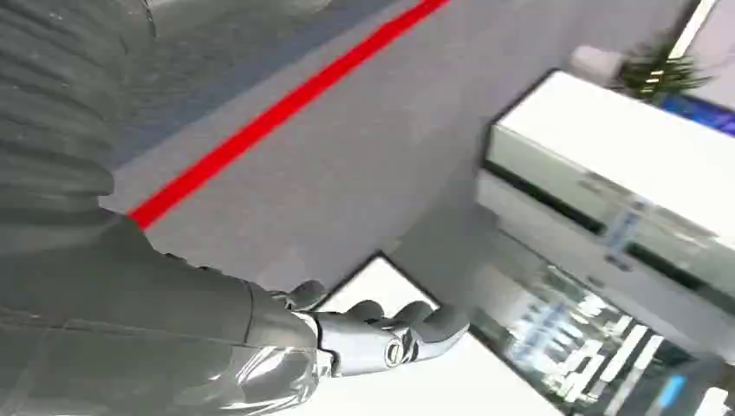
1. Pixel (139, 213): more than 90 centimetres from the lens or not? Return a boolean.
true
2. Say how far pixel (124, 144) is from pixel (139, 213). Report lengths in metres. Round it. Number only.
0.31
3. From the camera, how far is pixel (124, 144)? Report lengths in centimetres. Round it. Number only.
128
